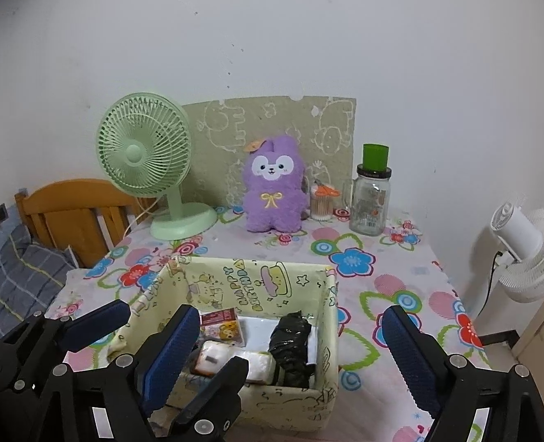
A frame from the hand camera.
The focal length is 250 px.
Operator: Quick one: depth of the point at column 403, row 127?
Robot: approx. 52.6 cm
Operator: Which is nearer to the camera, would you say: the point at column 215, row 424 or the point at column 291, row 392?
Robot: the point at column 215, row 424
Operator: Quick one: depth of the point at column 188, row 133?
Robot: approx. 42.6 cm
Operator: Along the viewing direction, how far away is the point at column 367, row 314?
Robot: approx. 31.6 cm
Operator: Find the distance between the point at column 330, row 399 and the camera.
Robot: approx. 13.7 cm
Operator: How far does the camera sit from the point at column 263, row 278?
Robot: approx. 28.3 cm
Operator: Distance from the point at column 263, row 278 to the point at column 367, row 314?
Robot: approx. 15.9 cm
